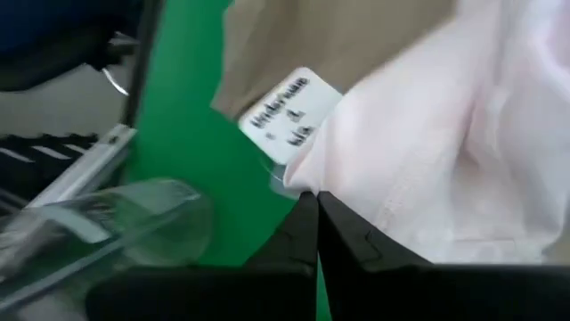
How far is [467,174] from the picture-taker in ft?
0.41

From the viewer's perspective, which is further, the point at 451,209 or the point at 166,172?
the point at 166,172

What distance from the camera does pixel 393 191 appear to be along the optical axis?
0.396 ft

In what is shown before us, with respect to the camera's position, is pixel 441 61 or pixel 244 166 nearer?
pixel 441 61

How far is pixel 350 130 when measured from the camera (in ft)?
0.40

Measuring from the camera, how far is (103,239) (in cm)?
15.3

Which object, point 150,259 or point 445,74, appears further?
point 150,259

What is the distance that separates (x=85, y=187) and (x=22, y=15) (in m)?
0.41

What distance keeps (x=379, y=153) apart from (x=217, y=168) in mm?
170

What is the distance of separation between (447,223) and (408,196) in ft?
0.08

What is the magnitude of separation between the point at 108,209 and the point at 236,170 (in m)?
0.11

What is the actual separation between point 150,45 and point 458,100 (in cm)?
25.1

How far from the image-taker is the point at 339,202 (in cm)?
9.3

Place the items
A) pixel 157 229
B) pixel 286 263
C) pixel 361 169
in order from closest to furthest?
pixel 286 263
pixel 361 169
pixel 157 229

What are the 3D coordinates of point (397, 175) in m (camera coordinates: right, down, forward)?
(0.048, 0.006, 0.121)

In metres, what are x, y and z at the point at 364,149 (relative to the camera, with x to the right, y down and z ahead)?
(0.034, -0.005, 0.121)

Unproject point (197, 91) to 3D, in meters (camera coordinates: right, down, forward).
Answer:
(-0.076, -0.062, 0.255)

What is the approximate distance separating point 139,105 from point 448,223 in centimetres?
26.7

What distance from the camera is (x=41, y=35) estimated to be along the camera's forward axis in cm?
48.6

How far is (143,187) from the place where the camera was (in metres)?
0.23

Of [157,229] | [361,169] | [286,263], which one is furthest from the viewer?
[157,229]

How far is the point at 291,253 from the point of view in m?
0.06

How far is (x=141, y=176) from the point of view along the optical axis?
0.28 meters
